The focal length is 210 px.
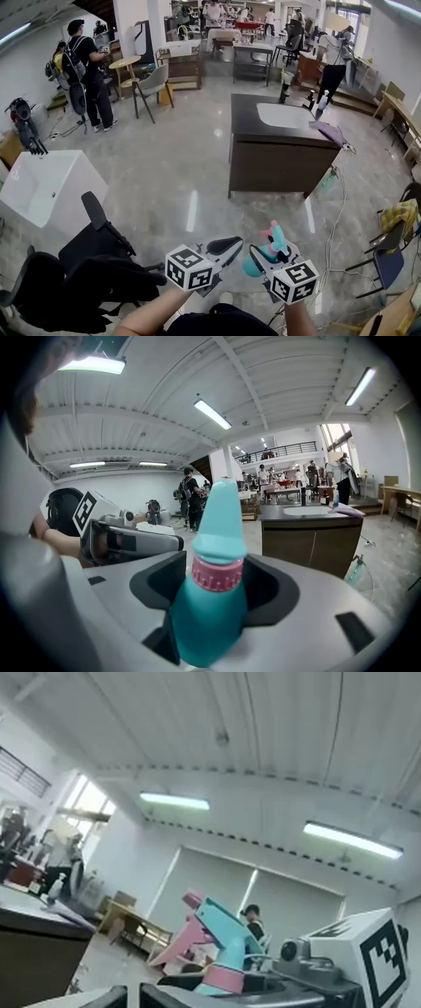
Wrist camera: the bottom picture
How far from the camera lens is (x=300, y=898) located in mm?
4157

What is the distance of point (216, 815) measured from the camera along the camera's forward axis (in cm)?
405.1

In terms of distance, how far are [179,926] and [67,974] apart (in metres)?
3.70

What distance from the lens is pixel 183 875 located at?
4732 millimetres

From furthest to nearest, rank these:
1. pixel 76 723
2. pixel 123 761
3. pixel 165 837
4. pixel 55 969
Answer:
pixel 165 837, pixel 123 761, pixel 76 723, pixel 55 969

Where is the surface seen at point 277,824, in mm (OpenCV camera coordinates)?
(1036, -251, 3569)

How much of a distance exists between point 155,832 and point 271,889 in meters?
2.89

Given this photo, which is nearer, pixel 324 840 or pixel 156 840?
pixel 324 840

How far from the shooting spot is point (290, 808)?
3.10m

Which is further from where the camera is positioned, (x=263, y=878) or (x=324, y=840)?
(x=263, y=878)

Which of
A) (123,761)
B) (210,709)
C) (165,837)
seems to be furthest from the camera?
(165,837)

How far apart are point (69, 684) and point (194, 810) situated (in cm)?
281.1

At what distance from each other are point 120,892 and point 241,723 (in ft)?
13.87

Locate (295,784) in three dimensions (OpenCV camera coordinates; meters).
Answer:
(0.981, -0.632, 2.602)

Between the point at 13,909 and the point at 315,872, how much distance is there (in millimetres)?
4516

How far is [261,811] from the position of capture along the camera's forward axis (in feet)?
11.18

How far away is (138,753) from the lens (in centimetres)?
300.6

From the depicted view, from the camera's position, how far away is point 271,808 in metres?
3.26

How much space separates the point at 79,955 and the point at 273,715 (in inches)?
92.78

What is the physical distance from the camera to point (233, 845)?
183.89 inches

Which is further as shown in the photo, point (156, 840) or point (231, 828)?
point (156, 840)

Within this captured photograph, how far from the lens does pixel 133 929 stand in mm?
3651

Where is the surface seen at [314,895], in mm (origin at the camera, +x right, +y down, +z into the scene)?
(1988, 957, 4122)
